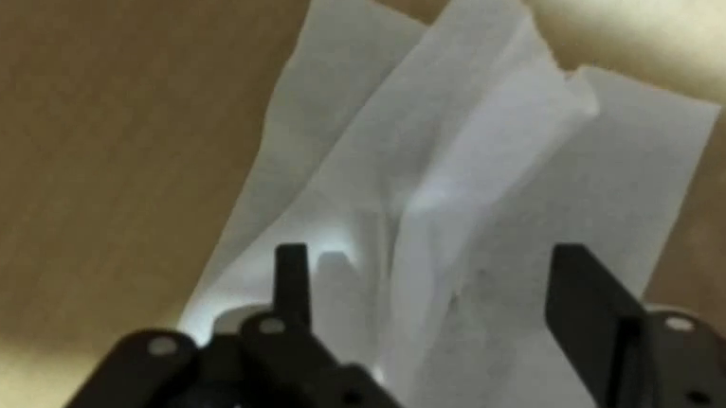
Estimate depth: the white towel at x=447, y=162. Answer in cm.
~20.1 cm.

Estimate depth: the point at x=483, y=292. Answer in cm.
~20.8 cm.

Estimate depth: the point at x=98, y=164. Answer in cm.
~21.9 cm.

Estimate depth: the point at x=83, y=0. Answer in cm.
~20.7 cm.

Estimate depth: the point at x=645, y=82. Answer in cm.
~18.9 cm.

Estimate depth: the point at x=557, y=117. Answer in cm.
~19.2 cm.

